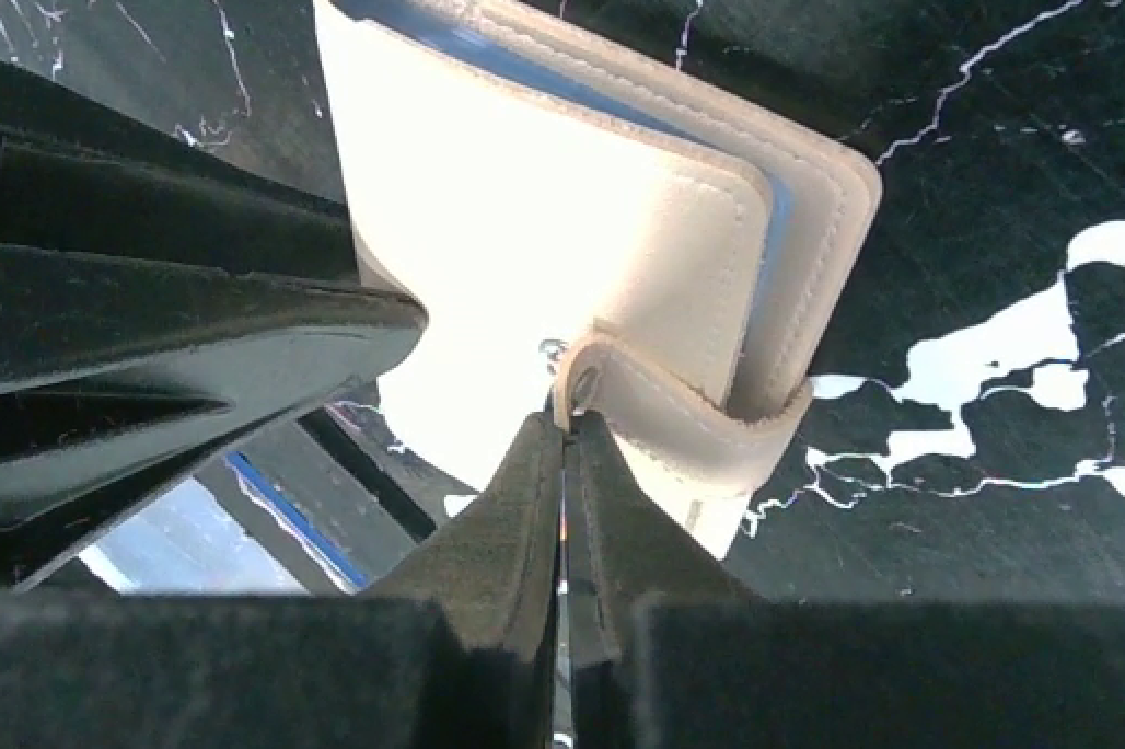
The cream card holder — how wide is it in reality?
approx. 77 millimetres

Please tell me the depth of the cream card holder as seen from the camera.
approx. 132 millimetres

